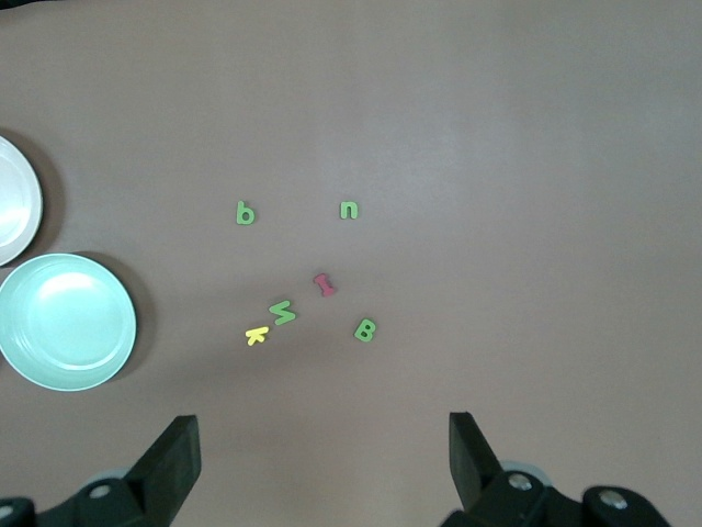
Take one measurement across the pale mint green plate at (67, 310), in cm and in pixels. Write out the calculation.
Real size ≈ 20.1 cm
Edges: (68, 254), (68, 390)
Apparent size = 390 − 254 = 136 px
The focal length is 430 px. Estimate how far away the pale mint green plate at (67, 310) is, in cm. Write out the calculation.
Depth = focal length × real size ÷ apparent size = 430 × 20.1 ÷ 136 = 63.6 cm
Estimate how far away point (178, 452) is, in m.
0.130
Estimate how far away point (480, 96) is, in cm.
59.8
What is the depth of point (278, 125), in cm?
59.8
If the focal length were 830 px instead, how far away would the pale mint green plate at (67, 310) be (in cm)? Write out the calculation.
Depth = focal length × real size ÷ apparent size = 830 × 20.1 ÷ 136 = 122.7 cm
